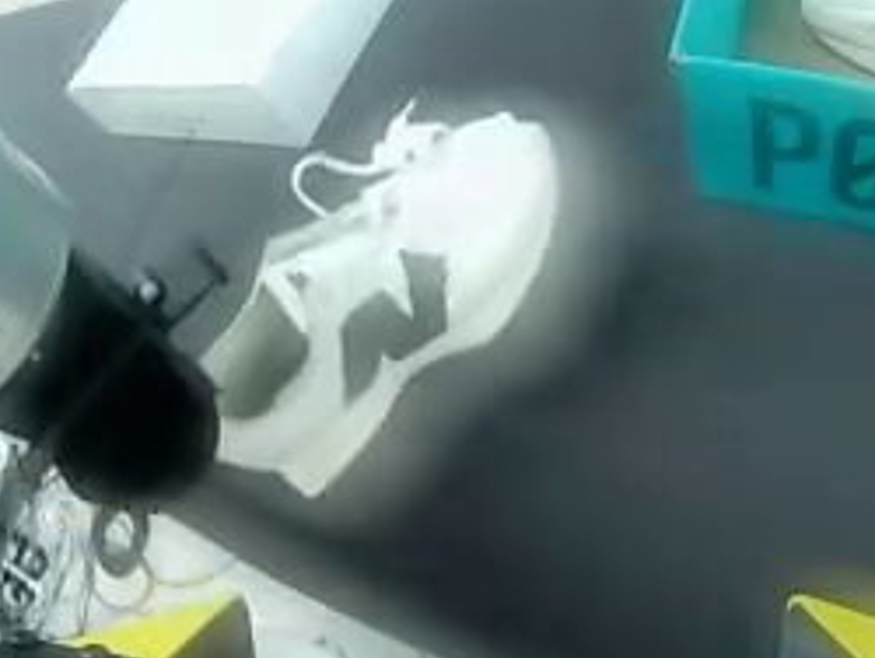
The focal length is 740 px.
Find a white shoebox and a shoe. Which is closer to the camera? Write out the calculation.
White shoebox: at (236, 43), depth ≈ 67.9 cm
Shoe: at (404, 278), depth ≈ 42.1 cm
Compare the depths: 42.1 < 67.9
Closer: shoe
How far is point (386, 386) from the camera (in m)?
0.448
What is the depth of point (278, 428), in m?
0.409
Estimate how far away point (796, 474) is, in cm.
47.2
